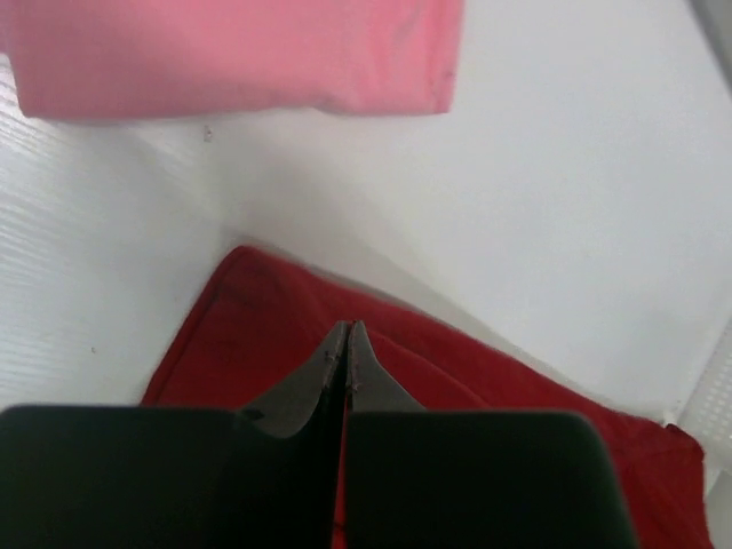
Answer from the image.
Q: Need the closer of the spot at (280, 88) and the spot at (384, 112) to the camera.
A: the spot at (280, 88)
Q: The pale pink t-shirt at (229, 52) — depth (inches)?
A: 6.8 inches
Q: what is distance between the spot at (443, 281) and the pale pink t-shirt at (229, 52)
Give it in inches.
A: 7.6 inches
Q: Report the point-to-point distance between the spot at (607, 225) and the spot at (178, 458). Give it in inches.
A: 16.7 inches
